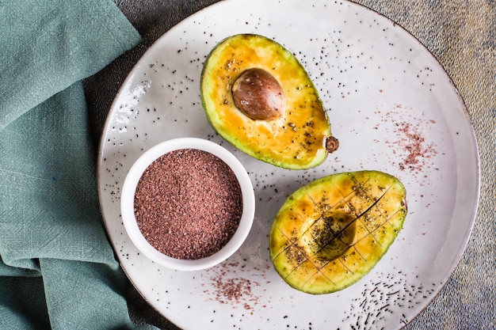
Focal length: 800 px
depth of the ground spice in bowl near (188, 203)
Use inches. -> 20.4 in, roughly.
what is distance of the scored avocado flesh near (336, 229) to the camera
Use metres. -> Looks like 0.524 m.
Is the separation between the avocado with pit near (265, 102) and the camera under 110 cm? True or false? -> True.
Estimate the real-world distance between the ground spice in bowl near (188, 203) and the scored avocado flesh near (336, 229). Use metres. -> Just about 0.098 m.
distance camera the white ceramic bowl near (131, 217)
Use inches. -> Around 20.4 in.
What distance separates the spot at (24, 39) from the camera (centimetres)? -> 52.8 cm.
